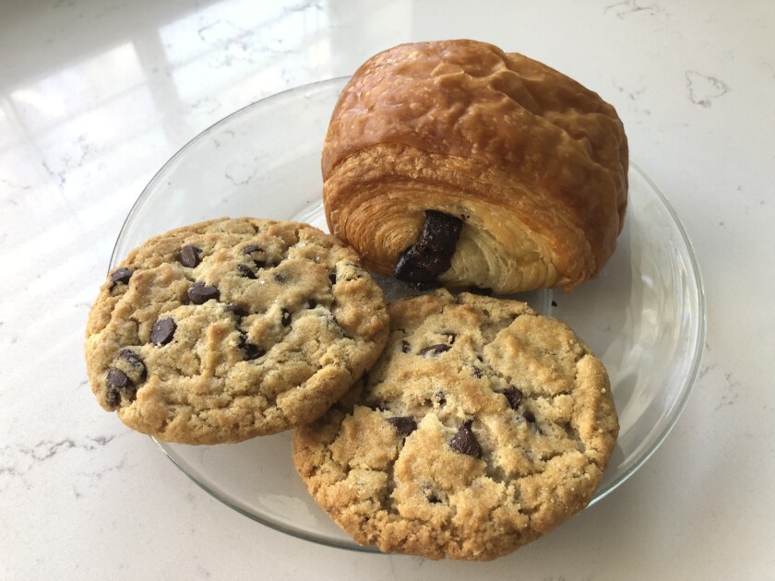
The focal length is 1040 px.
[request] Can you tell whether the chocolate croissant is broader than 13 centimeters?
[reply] no
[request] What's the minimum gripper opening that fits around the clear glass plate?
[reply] about 20.0 centimeters
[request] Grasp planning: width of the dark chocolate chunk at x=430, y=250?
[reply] about 1.3 centimeters
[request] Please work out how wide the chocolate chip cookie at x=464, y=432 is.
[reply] about 9.0 centimeters
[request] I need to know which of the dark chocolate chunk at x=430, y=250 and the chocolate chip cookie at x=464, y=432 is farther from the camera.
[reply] the dark chocolate chunk
